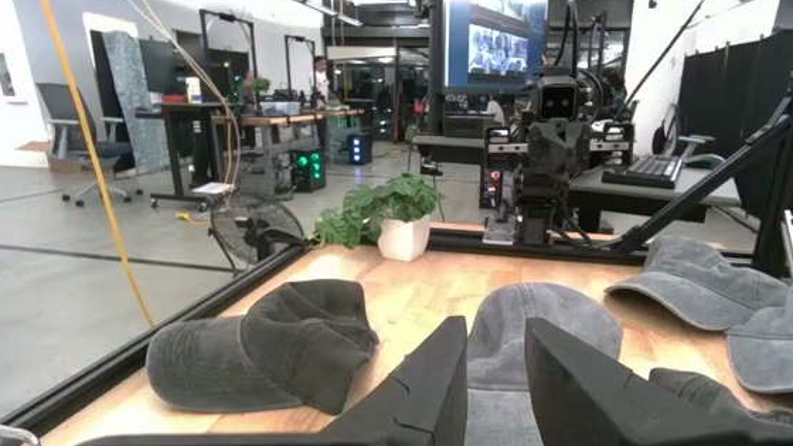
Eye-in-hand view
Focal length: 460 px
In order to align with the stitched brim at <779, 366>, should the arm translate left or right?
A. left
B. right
B
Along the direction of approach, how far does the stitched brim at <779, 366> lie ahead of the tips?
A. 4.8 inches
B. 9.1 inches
B
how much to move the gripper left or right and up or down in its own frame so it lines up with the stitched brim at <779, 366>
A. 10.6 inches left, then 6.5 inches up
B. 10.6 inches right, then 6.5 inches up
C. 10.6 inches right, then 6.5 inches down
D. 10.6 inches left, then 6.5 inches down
C
